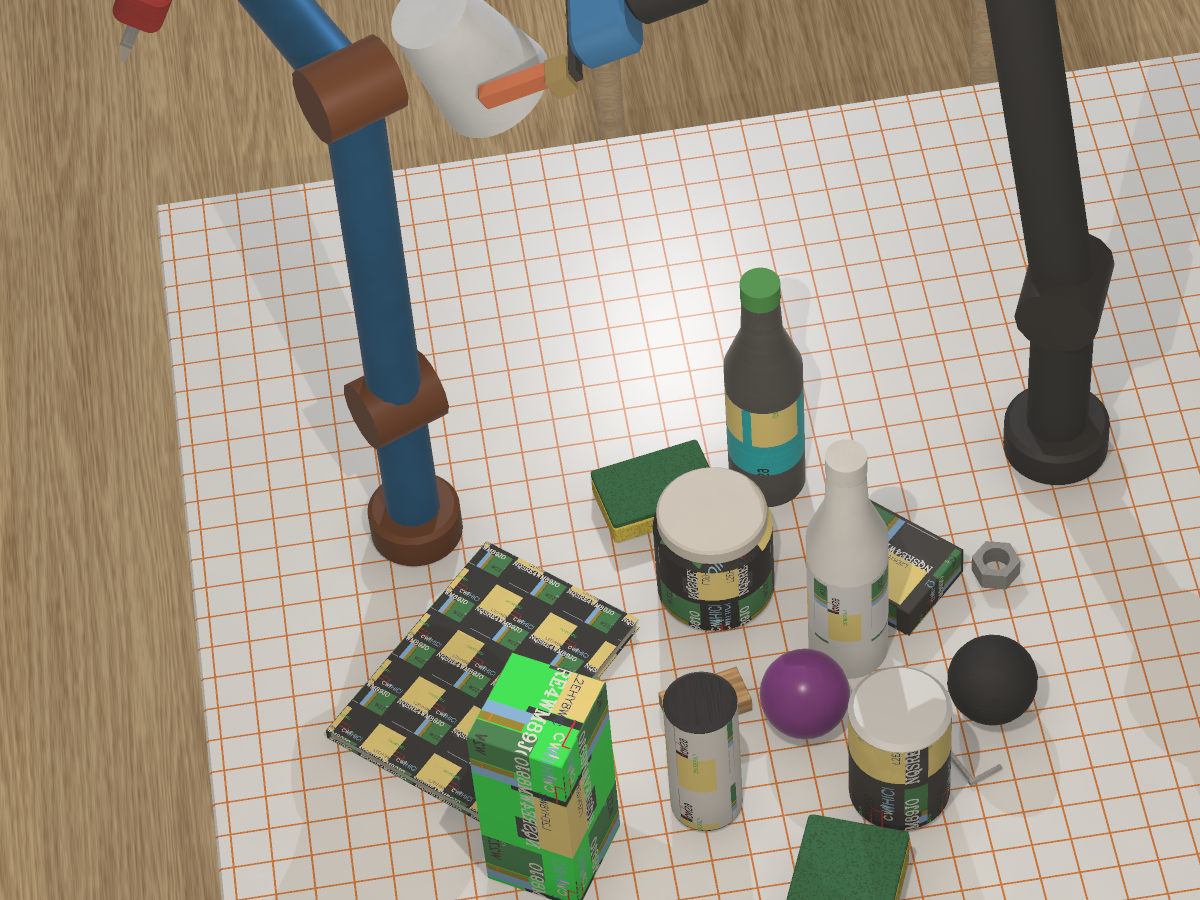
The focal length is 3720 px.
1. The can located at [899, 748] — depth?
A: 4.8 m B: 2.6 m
B
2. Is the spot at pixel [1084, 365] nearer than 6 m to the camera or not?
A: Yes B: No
A
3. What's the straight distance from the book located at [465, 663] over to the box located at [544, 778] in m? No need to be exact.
0.3 m.
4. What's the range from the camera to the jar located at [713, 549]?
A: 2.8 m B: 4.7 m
A
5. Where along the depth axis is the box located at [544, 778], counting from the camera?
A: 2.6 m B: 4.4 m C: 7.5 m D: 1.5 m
A
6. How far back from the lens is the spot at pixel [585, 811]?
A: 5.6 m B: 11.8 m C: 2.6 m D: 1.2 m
C
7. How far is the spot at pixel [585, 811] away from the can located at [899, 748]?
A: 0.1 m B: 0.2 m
B
